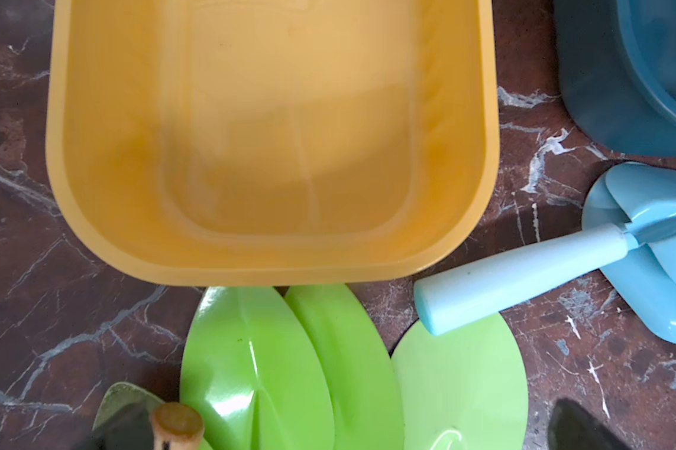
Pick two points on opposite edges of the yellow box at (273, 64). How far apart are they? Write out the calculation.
Real size: about 16.7 cm
Endpoints: (51, 64), (494, 64)
Size in the image = 494 - 51 = 443 px
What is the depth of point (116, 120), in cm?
17.2
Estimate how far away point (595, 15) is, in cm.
19.1
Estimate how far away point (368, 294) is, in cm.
20.6
